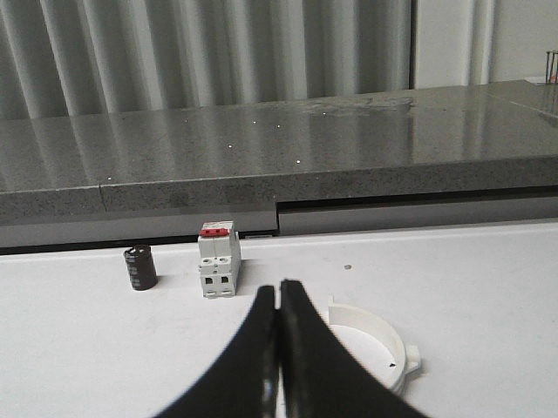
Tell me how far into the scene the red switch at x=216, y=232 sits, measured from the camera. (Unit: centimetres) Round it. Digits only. 47
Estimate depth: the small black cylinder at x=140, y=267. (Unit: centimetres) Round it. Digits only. 50
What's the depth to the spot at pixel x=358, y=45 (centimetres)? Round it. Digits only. 106
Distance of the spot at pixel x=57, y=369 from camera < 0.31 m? no
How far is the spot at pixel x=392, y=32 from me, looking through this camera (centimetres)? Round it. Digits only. 108
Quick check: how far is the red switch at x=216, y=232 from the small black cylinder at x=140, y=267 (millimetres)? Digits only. 103
